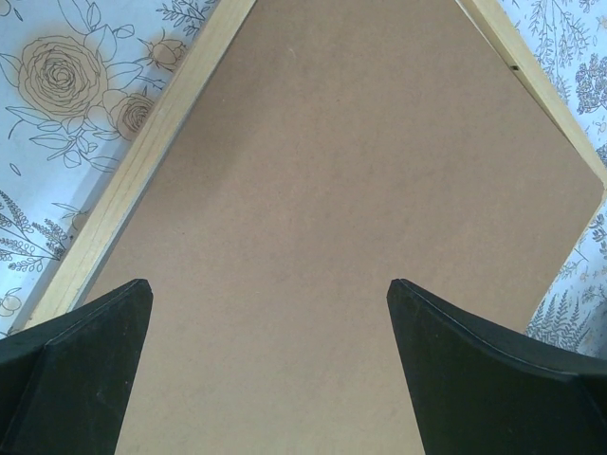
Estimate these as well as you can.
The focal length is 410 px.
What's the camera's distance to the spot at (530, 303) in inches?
16.8

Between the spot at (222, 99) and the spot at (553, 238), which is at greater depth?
spot at (553, 238)

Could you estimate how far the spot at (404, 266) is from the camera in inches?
13.0

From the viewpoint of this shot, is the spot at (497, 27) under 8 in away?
no

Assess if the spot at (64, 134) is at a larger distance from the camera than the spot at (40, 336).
yes

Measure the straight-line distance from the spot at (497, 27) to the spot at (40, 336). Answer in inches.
13.4

